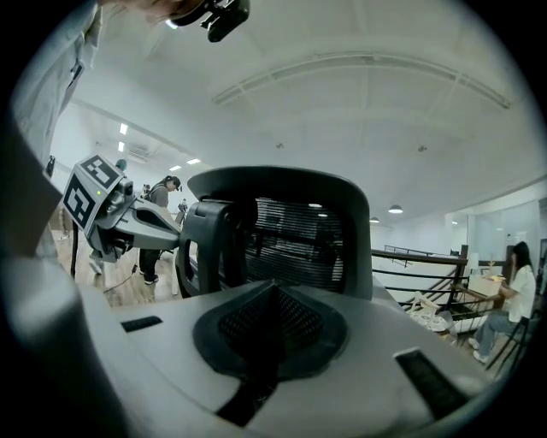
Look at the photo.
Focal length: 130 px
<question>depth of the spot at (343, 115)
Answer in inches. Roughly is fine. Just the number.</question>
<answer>80</answer>
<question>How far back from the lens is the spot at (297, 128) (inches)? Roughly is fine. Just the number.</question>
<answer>107</answer>
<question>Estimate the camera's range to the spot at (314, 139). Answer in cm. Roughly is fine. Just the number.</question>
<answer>290</answer>
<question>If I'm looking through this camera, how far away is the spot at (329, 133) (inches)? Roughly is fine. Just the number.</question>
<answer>103</answer>
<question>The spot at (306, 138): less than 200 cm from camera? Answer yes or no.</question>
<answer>No.</answer>
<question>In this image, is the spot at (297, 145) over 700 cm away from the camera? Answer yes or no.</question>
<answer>No.</answer>
